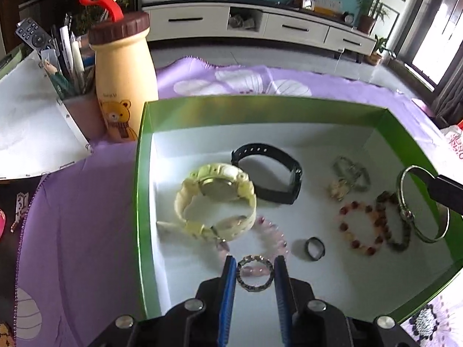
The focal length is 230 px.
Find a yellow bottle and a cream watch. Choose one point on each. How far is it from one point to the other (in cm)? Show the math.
Yellow bottle: at (124, 68), depth ≈ 15.9 cm
Cream watch: at (221, 182), depth ≈ 17.6 cm
Offset in the image plane ≈ 14.5 cm
Depth offset = 17.6 - 15.9 = 1.7 cm
Distance = √(offset in the image plane² + depth offset²) = √(14.5² + 1.7²) = 14.6 cm
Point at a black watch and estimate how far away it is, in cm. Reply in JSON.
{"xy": [290, 195], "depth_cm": 20.1}
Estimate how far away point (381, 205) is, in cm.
23.0
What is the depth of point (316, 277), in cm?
18.2
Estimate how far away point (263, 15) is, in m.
1.231
